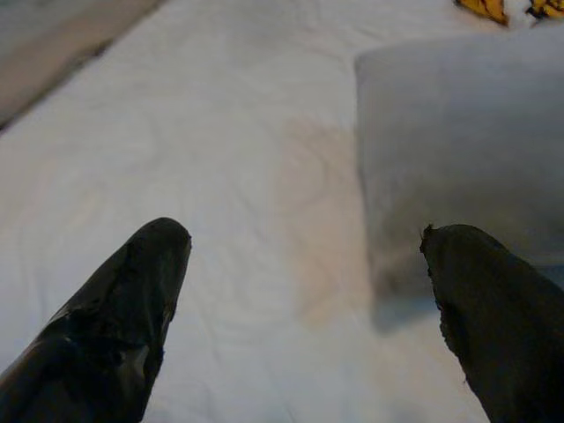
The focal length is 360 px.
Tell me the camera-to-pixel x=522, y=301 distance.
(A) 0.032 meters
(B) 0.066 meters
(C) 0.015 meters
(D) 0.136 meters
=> B
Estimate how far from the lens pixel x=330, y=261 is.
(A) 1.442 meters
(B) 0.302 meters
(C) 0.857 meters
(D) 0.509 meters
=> B
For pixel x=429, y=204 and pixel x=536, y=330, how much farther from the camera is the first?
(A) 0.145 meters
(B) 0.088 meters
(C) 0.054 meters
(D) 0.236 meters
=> A
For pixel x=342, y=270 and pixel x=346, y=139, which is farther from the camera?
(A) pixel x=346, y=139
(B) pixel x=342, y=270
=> A
